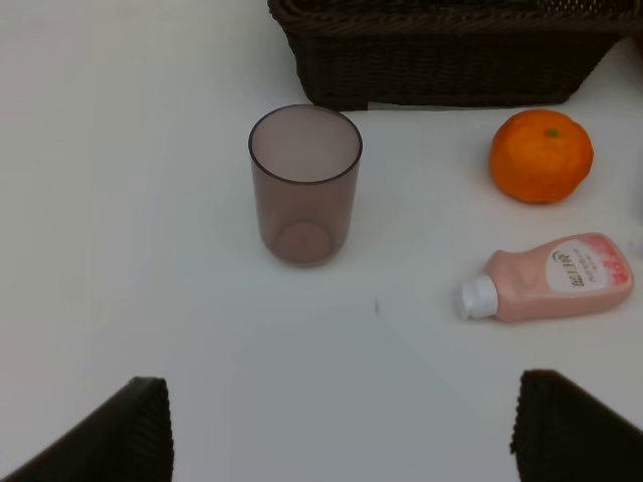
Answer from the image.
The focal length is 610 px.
From where the picture was taken, the orange at column 542, row 155 is about 45 centimetres away.
For the mauve cup at column 303, row 185, the width is 7 centimetres.
The real-world length of the mauve cup at column 303, row 185 comes to approximately 11 centimetres.
The pink bottle at column 553, row 280 lies at roughly 40 centimetres from the camera.
The orange at column 542, row 155 lies at a distance from the dark brown basket at column 452, row 70 of about 11 centimetres.
From the lens, the mauve cup at column 303, row 185 is about 36 centimetres away.
The straight-line distance between the pink bottle at column 553, row 280 and the mauve cup at column 303, row 185 is 18 centimetres.
